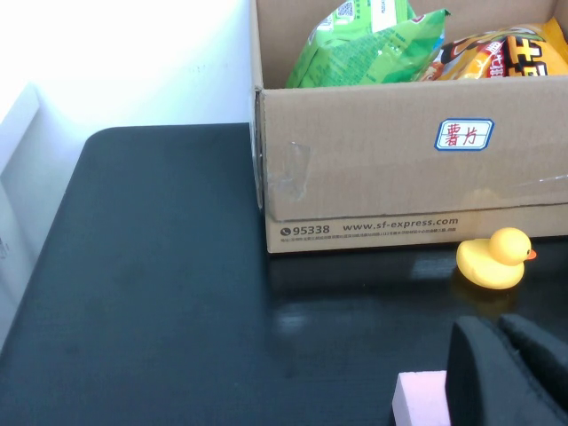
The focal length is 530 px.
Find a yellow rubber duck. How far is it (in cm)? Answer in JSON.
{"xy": [494, 257], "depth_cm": 41.3}
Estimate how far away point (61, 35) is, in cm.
54.3
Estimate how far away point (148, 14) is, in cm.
53.5
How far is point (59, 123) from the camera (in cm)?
60.4
